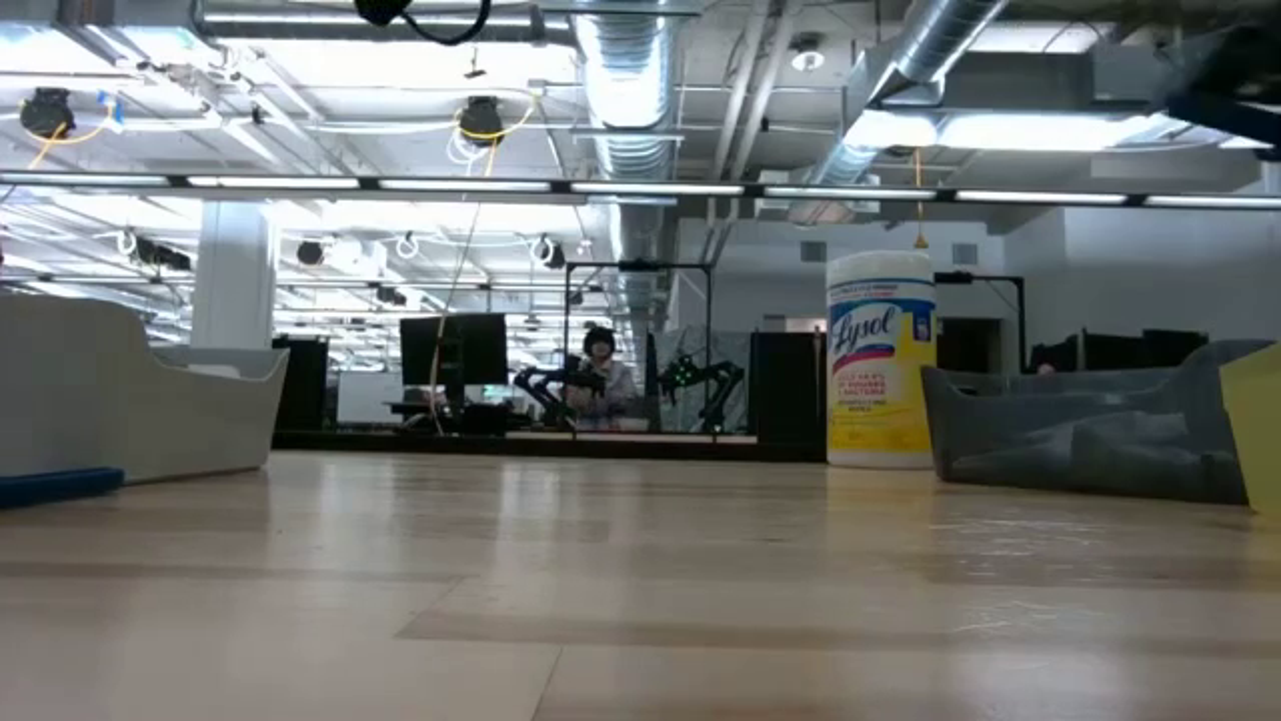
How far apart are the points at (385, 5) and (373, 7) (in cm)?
1.9
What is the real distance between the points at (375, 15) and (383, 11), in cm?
1.2
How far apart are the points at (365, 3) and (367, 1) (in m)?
0.003
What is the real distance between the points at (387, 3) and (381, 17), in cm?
1.4
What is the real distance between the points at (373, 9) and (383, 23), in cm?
1.3
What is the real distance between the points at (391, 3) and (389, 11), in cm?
0.7
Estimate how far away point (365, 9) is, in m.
0.37
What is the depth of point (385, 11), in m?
0.38
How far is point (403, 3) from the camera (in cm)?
38.9
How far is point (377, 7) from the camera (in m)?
0.37
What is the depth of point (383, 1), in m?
0.39
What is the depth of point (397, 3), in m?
0.39
